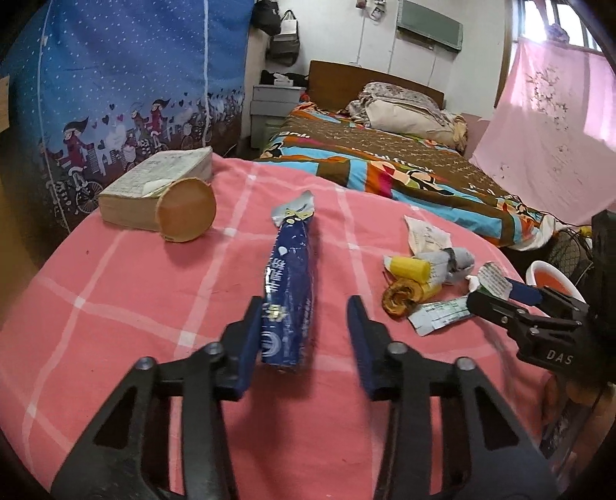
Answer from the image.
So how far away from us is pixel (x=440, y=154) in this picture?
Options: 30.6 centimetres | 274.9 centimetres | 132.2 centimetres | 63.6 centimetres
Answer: 132.2 centimetres
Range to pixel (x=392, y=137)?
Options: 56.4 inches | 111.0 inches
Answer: 56.4 inches
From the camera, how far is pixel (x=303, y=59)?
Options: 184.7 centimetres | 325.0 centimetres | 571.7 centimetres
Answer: 184.7 centimetres
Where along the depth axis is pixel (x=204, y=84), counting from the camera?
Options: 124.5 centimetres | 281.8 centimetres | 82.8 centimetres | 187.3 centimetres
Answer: 82.8 centimetres
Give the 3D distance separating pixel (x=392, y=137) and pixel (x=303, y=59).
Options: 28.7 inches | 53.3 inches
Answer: 53.3 inches
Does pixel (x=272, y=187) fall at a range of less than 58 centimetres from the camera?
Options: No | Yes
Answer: Yes
